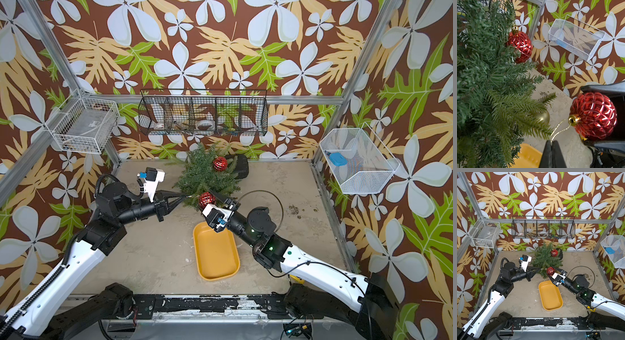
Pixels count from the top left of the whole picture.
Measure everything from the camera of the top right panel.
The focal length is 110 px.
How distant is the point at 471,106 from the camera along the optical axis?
156mm

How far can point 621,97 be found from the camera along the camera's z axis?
0.17 metres

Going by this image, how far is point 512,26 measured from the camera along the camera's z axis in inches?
7.48

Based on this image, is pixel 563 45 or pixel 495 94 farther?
pixel 563 45

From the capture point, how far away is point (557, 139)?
19.60 inches

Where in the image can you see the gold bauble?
(543, 116)

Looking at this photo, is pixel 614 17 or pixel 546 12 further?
pixel 546 12

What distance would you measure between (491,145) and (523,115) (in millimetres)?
92

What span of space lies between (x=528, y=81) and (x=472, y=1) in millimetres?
119

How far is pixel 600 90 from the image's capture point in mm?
137

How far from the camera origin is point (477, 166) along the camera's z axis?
7.52 inches

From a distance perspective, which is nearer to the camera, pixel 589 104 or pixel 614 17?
pixel 589 104

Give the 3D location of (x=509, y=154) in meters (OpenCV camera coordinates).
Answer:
(-0.043, 0.091, 0.162)

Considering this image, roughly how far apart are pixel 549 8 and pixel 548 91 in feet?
1.67

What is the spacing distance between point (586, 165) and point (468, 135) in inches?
18.83

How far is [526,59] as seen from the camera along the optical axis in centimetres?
22.1

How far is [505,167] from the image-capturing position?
204 mm

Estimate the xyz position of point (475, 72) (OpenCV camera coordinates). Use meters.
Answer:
(-0.067, -0.012, 0.125)
